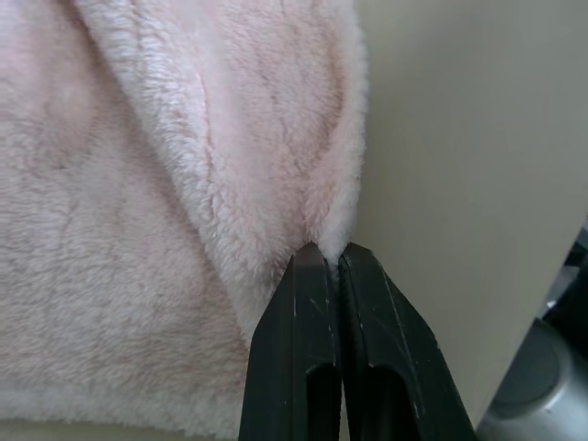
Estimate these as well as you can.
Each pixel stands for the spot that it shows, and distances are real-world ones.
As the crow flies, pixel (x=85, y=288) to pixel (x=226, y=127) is 2 inches.
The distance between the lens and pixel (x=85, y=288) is 3 inches.
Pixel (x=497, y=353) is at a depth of 4 inches.
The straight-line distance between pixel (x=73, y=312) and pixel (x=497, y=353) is 4 inches.
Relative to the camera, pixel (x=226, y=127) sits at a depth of 4 inches.
